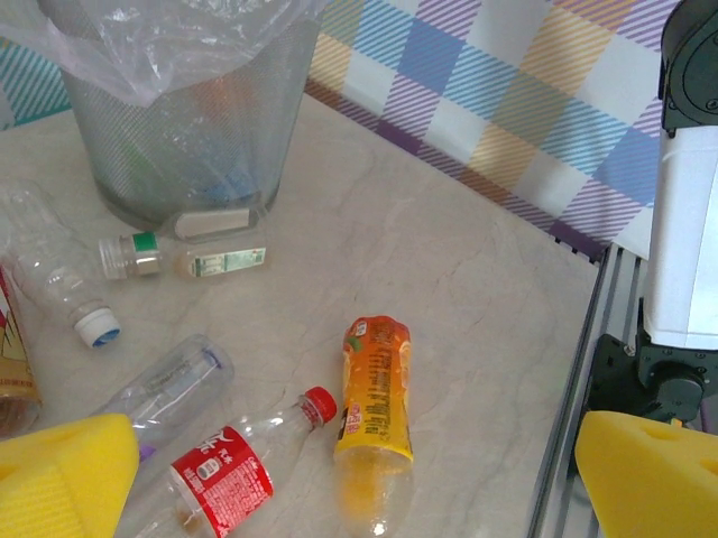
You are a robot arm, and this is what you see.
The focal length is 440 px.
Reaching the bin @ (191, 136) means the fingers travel 6 inches left, 0 inches up and 13 inches forward.
